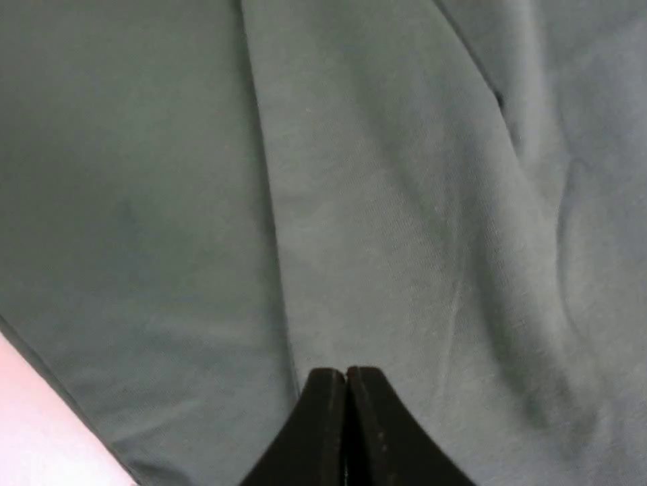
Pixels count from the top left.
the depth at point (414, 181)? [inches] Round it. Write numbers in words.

seven inches

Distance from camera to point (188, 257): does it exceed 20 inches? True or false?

false

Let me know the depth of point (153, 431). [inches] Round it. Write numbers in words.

eight inches

